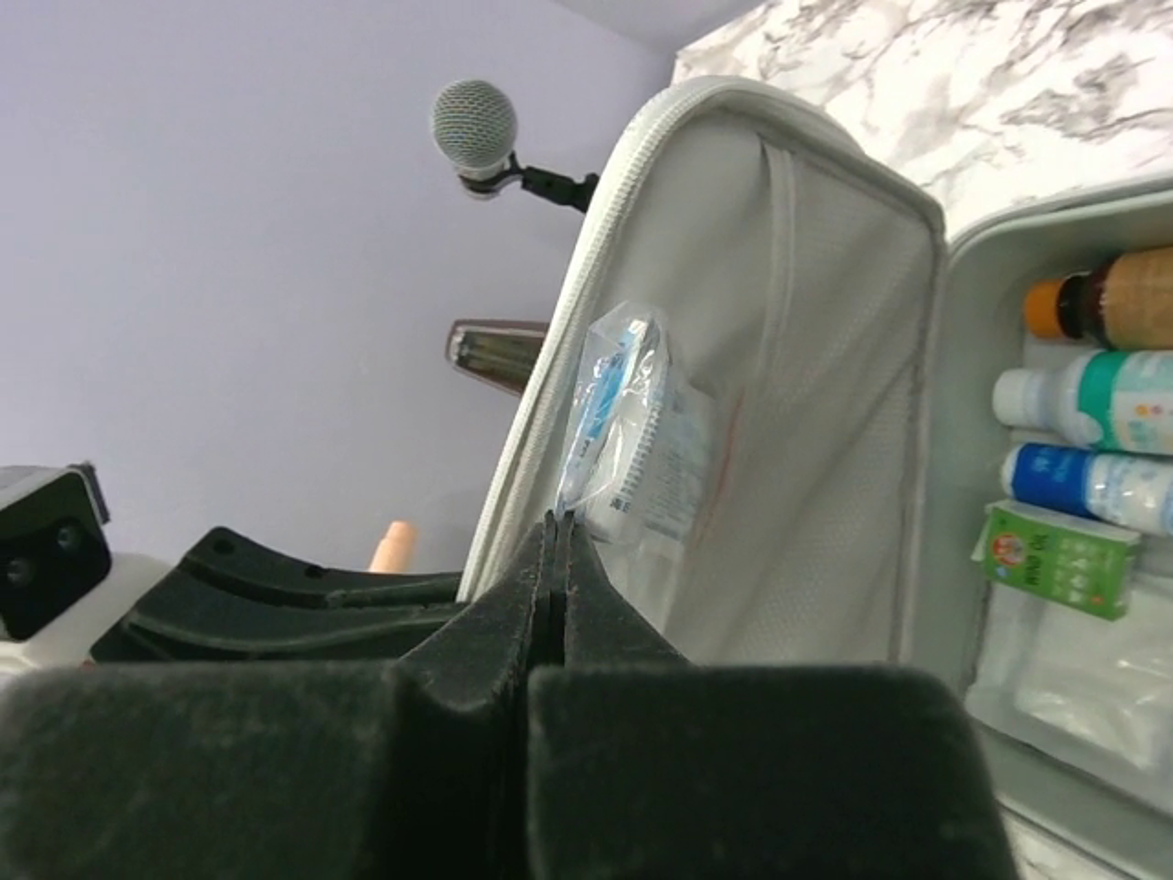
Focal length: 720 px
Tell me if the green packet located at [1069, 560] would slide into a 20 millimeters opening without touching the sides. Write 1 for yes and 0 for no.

0

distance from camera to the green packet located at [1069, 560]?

About 315 millimeters.

